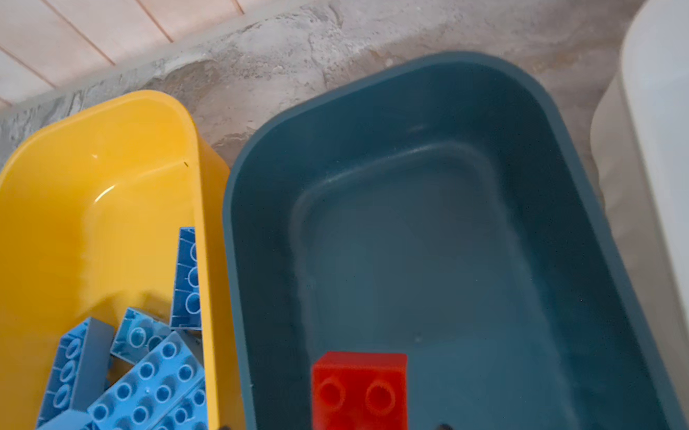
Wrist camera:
<question>Where along the depth axis is pixel (557, 251), counting from the camera?</question>
<answer>That's 6.7 inches.</answer>
<question>pixel (311, 223) vs pixel (548, 265), which is further away</question>
<answer>Pixel (311, 223) sits farther back.</answer>
<question>Need depth of pixel (678, 337) from the camera.</question>
<answer>It's 5.1 inches away.</answer>
<question>So how far away from us is pixel (75, 15) in this picture?</question>
<answer>Close to 12.4 inches.</answer>
<question>Range to pixel (244, 45)?</question>
<answer>About 11.7 inches from the camera.</answer>
<question>please estimate depth for pixel (345, 35)</question>
<answer>Approximately 10.8 inches.</answer>
